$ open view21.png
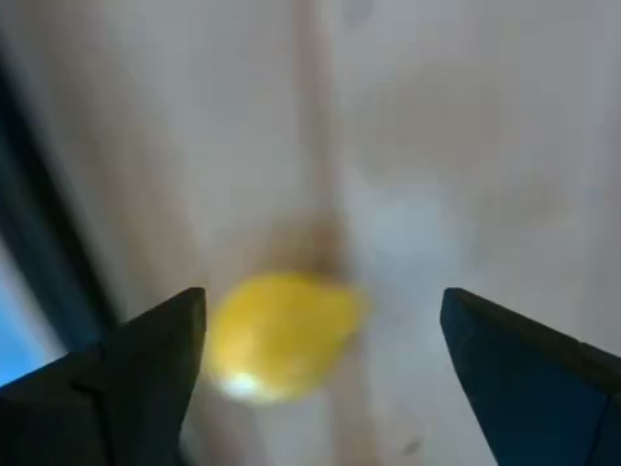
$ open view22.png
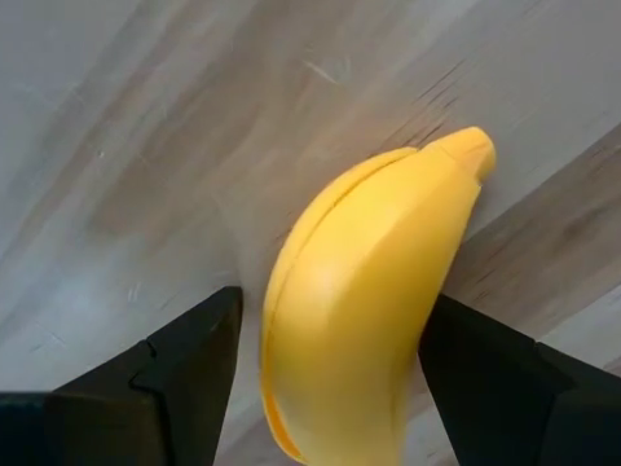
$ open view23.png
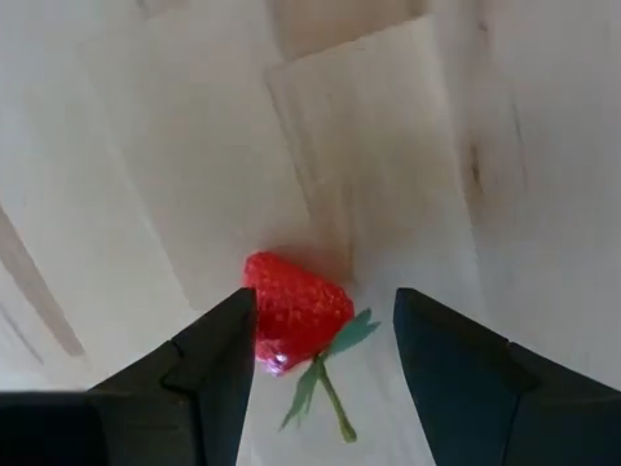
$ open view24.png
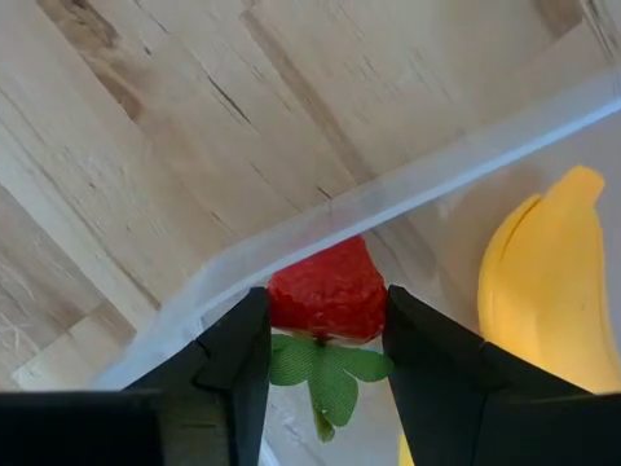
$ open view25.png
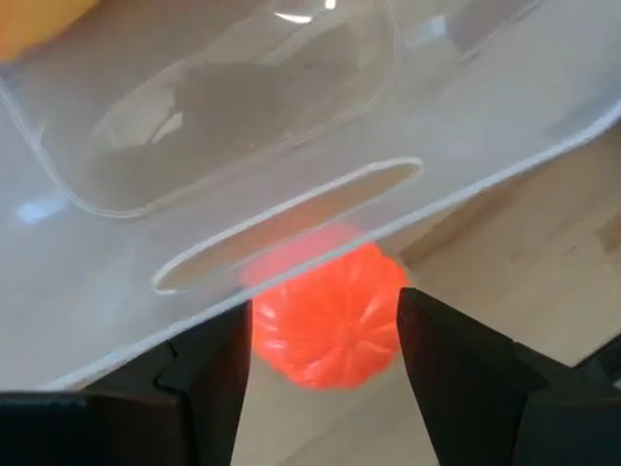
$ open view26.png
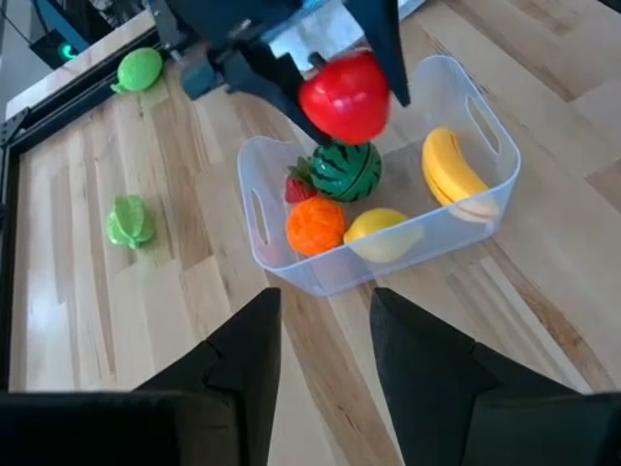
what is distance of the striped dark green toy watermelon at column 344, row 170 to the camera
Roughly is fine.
The striped dark green toy watermelon at column 344, row 170 is at a depth of 344 mm.

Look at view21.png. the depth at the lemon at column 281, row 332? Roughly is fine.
The camera is separated from the lemon at column 281, row 332 by 152 mm.

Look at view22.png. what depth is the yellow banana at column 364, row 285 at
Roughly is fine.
The yellow banana at column 364, row 285 appears at a camera distance of 82 mm.

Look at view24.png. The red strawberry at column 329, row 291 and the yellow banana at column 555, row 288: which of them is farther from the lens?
Of the red strawberry at column 329, row 291 and the yellow banana at column 555, row 288, the more remote from the camera is the yellow banana.

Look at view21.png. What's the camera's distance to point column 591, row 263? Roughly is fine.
The distance from the camera to point column 591, row 263 is 159 mm.

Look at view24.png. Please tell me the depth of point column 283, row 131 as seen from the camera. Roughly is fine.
Point column 283, row 131 sits 125 mm from the camera.

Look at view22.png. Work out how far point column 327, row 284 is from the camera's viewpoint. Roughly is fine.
Relative to the camera, point column 327, row 284 sits at a depth of 83 mm.

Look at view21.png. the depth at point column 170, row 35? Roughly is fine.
From the lens, point column 170, row 35 is about 120 mm away.

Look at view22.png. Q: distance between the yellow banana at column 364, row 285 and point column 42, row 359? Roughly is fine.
The direct distance between the yellow banana at column 364, row 285 and point column 42, row 359 works out to 87 mm.

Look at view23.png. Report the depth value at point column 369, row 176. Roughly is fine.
Looking through the camera, point column 369, row 176 is about 111 mm away.

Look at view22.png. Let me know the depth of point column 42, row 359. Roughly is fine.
The z-distance from the camera to point column 42, row 359 is 106 mm.

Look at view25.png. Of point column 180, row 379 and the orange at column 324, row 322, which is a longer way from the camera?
Comparing how far point column 180, row 379 and the orange at column 324, row 322 are from the camera, the farther is the orange at column 324, row 322.

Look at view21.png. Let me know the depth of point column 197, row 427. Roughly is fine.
From the lens, point column 197, row 427 is about 198 mm away.

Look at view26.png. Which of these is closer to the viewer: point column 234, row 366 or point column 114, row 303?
Looking at point column 234, row 366 and point column 114, row 303, what sits nearer the lens is point column 234, row 366.

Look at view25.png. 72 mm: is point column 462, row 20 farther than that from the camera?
Yes

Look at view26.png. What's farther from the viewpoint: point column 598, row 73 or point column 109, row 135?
Of point column 598, row 73 and point column 109, row 135, the one farther from the camera is point column 109, row 135.

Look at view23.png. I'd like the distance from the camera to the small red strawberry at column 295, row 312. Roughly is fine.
The image puts the small red strawberry at column 295, row 312 at a depth of 108 mm.

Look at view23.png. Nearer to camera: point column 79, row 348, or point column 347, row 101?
Out of point column 79, row 348 and point column 347, row 101, closest to the camera is point column 347, row 101.

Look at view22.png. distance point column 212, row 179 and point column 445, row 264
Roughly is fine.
Taking depth into account, point column 212, row 179 and point column 445, row 264 are 52 mm apart.

